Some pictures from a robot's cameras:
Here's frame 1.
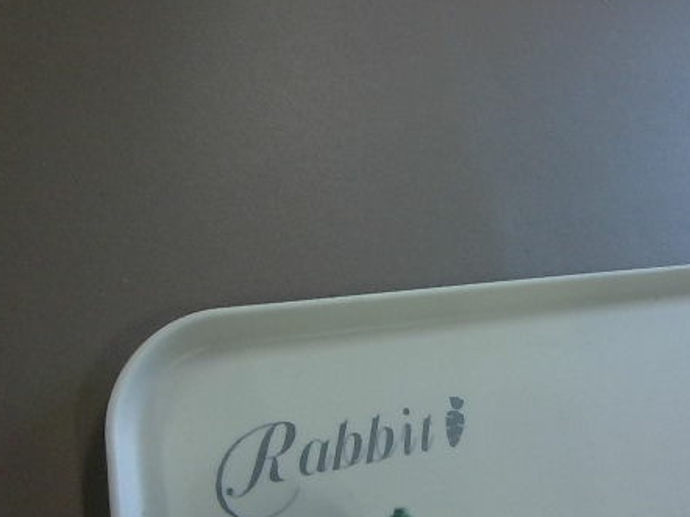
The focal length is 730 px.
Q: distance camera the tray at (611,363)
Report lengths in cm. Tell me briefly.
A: It's roughly 29 cm from the lens.
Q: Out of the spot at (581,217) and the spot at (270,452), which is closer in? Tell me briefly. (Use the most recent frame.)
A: The spot at (270,452) is nearer.
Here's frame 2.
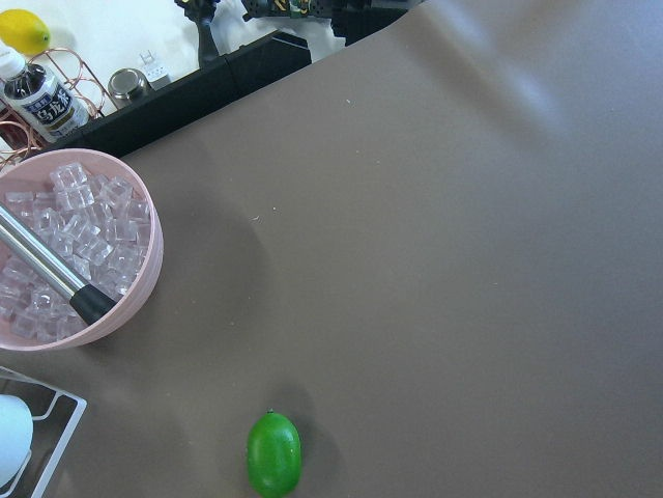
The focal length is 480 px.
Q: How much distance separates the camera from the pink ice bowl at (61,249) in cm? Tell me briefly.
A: Close to 47 cm.
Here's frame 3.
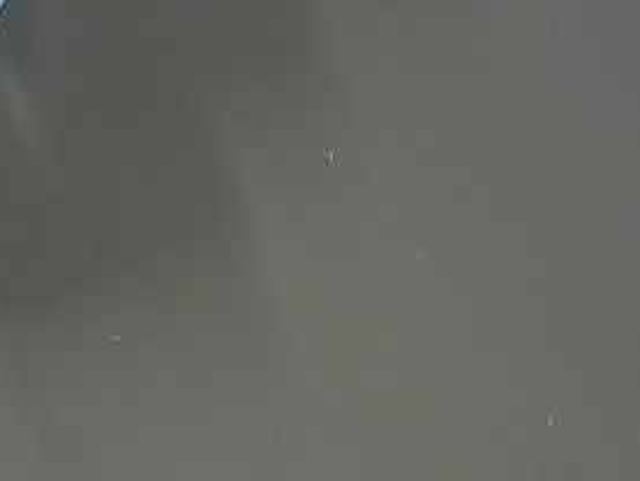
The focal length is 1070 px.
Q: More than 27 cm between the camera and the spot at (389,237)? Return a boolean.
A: True
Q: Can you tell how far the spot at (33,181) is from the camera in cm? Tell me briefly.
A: Looks like 41 cm.
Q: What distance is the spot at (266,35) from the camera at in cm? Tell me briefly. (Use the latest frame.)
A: Approximately 40 cm.
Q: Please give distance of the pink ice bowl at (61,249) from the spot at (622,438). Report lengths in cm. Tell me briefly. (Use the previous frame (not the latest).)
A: Roughly 55 cm in a straight line.
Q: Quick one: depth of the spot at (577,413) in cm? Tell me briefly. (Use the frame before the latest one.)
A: Estimated at 45 cm.
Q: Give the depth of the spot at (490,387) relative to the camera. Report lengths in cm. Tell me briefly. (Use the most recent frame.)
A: Roughly 37 cm from the viewpoint.
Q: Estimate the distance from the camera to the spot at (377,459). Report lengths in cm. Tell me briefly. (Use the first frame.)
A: Looks like 24 cm.
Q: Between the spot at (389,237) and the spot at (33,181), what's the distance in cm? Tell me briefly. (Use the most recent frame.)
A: They're about 14 cm apart.
